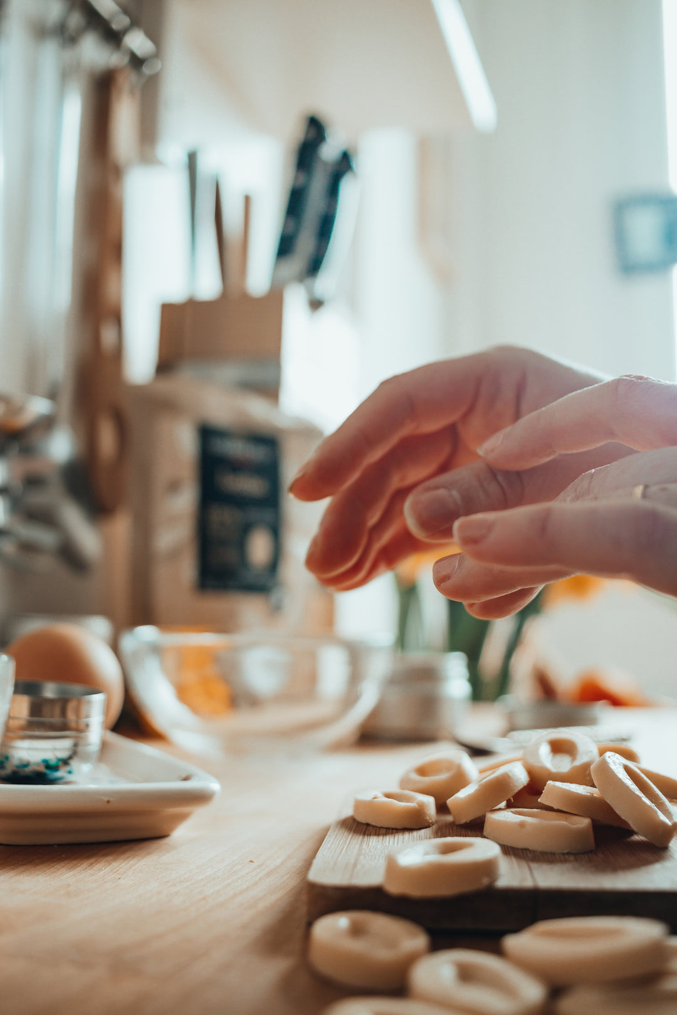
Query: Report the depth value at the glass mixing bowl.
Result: 64.6 cm.
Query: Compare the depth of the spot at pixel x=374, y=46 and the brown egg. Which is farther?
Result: The spot at pixel x=374, y=46.
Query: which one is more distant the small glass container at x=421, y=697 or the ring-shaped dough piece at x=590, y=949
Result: The small glass container.
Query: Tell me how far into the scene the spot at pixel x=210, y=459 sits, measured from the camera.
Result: 78.2 cm.
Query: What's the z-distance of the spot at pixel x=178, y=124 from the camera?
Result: 86.8 cm.
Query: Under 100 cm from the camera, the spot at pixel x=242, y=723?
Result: Yes.
